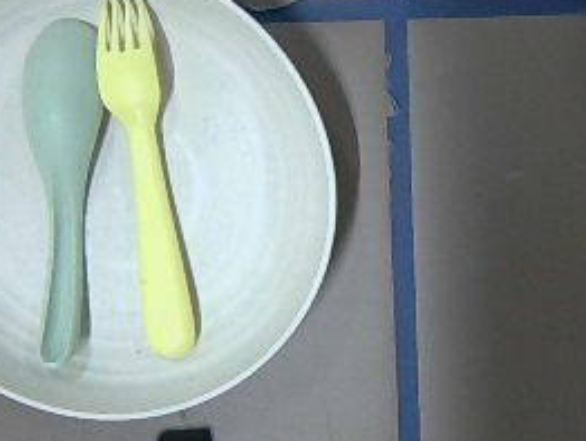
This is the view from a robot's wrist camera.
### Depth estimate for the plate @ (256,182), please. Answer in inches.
18.5 inches

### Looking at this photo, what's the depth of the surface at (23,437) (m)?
0.519 metres

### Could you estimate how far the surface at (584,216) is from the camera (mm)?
453 millimetres

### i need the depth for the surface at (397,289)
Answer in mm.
474 millimetres

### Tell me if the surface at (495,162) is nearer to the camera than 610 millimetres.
yes

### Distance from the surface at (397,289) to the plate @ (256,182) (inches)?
3.1 inches

